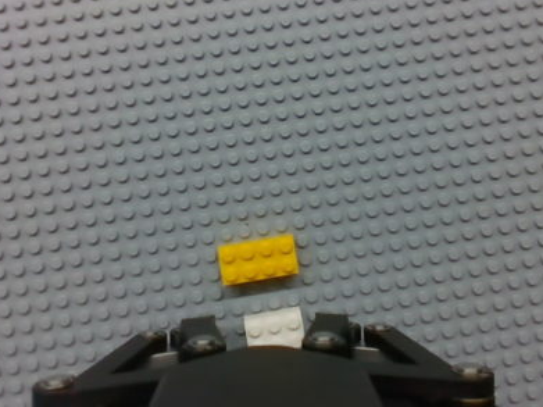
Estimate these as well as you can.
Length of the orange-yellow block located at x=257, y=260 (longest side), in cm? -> ~3.1 centimetres
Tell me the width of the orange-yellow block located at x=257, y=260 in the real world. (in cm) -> ~1.6 centimetres
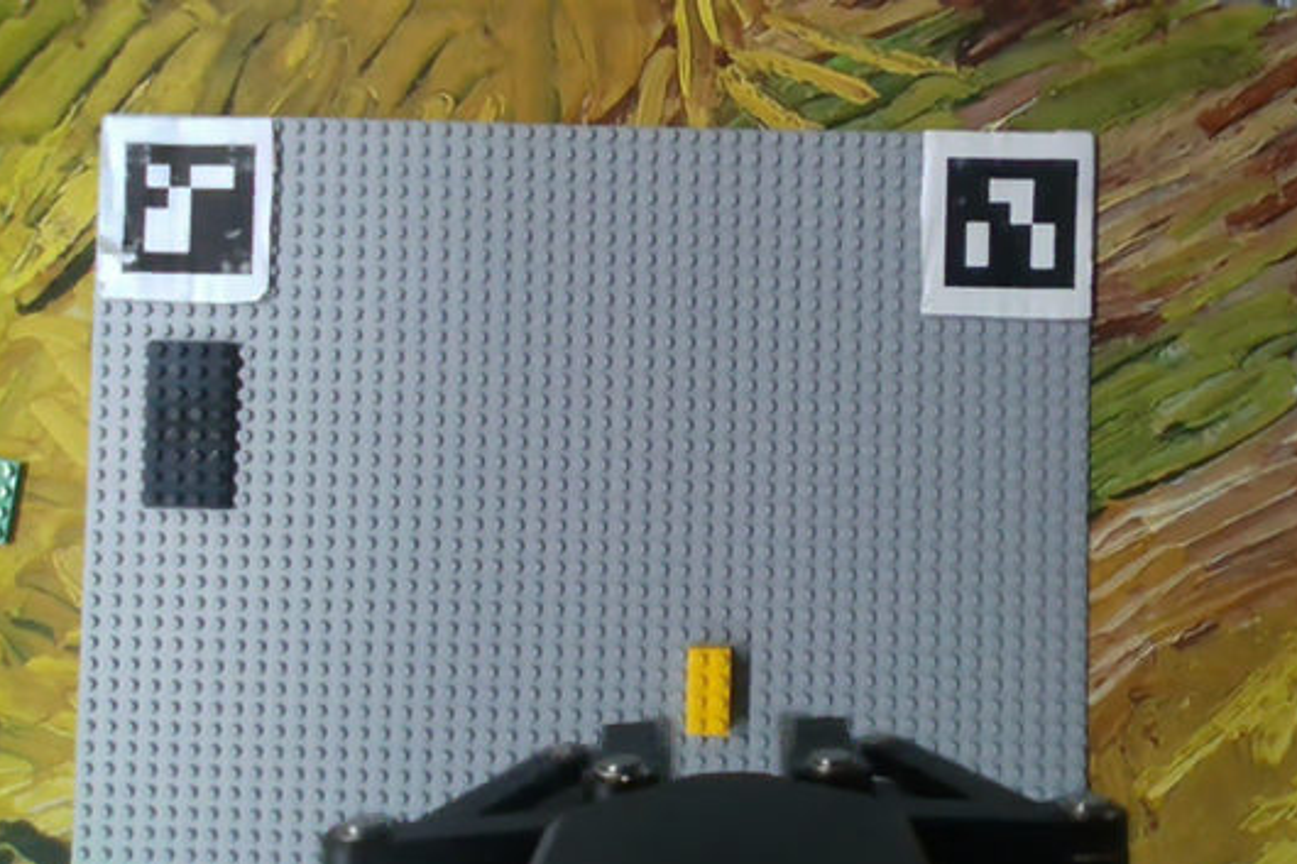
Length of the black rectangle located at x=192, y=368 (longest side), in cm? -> ~6.2 centimetres
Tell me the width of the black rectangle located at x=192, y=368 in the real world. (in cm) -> ~3.4 centimetres
